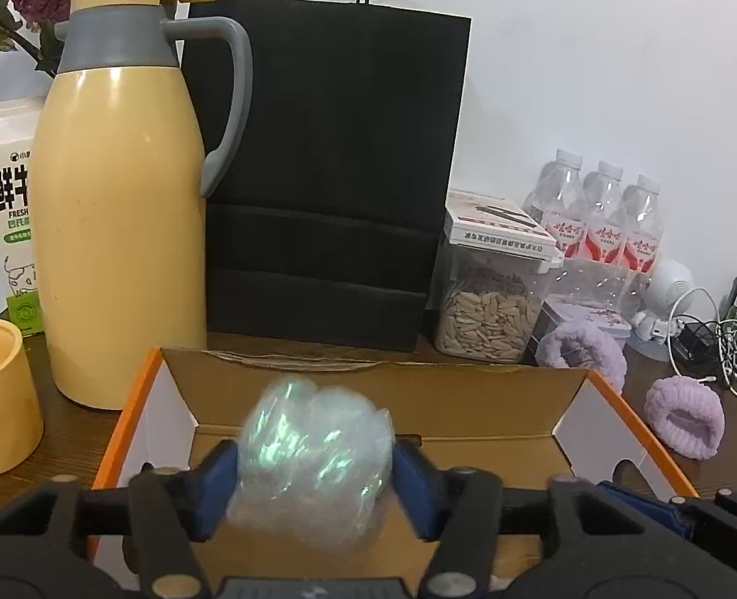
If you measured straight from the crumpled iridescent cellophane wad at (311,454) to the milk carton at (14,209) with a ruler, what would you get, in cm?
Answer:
38.3
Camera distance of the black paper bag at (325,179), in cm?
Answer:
41.2
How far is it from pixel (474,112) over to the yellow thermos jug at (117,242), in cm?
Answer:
40.1
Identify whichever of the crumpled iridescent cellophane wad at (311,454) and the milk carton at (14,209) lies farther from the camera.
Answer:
milk carton
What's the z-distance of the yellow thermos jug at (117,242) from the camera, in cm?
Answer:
27.1
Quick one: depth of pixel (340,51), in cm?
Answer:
36.8
